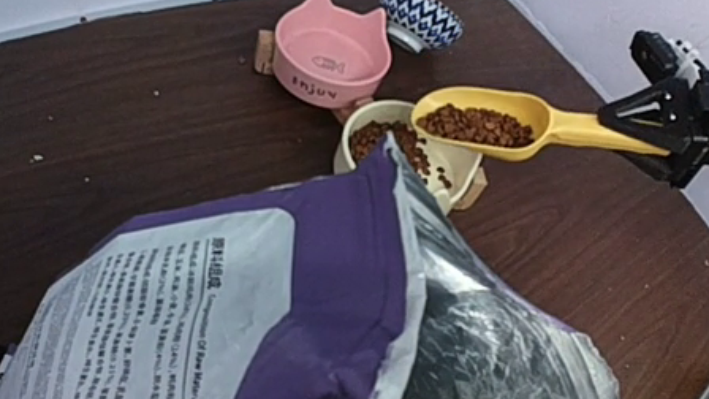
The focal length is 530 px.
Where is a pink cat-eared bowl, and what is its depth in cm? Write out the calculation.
Location: (331, 56)
Edge pixels: (276, 31), (386, 70)
Apparent size = √((386 - 276)² + (70 - 31)²) = 117 px
Physical size ≈ 12.6 cm
Depth = focal length · physical size / apparent size = 530 · 12.6 / 117 = 57.1 cm
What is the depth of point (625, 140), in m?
0.404
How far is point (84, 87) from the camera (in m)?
0.482
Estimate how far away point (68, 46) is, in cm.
50.8
